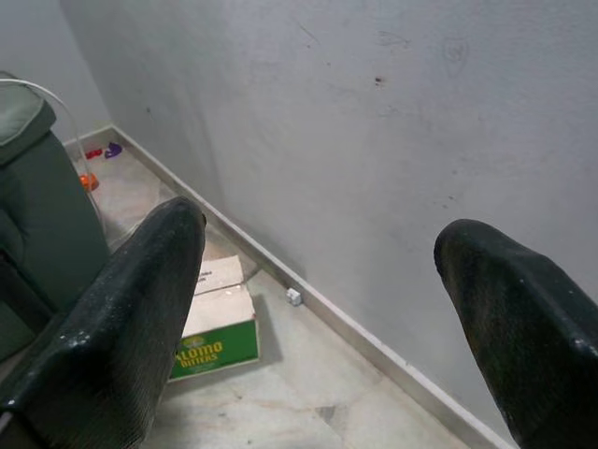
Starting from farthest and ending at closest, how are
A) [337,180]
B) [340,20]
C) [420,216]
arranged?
[337,180], [420,216], [340,20]

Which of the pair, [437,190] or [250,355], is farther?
[250,355]

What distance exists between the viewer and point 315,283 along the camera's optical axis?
92.9 centimetres

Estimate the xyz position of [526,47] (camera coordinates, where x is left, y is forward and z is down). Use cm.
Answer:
(-21.2, 35.1, -16.6)

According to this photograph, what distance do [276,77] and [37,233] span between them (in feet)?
2.14

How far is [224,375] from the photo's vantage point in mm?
895

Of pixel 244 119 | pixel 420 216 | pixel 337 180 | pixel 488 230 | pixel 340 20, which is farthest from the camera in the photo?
pixel 244 119

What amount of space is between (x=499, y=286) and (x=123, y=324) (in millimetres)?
68

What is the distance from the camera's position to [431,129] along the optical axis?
472 millimetres

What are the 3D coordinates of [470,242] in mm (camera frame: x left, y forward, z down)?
(-39, 87, 4)

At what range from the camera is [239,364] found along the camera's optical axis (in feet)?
2.96

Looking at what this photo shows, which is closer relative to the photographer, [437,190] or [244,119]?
[437,190]

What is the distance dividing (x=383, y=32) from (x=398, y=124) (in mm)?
116

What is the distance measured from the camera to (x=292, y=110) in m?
0.66

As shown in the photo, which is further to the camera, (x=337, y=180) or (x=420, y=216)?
(x=337, y=180)

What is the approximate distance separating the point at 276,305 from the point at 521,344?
971mm

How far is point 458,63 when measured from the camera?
1.329ft

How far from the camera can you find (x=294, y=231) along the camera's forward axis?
877 mm

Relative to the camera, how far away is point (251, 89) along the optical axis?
2.376 feet

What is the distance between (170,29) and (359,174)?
571 millimetres

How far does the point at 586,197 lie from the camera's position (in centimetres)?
37.8

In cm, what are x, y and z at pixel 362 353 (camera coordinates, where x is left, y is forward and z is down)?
(-14.6, 89.2, 30.5)

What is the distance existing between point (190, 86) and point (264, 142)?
27.3 cm
